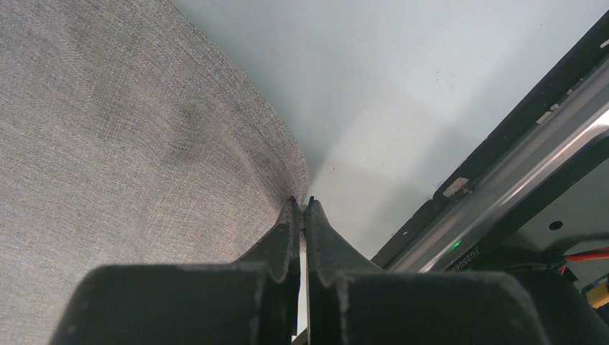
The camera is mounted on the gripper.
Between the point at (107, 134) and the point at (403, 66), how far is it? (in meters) ~0.142 m
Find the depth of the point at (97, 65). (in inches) ~5.2 in
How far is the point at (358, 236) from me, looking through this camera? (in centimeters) ~17.9 cm
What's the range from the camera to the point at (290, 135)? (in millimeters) ~138 mm
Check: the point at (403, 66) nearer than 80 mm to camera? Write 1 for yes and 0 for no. 0
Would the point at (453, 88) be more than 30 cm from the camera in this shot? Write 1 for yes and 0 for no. 0
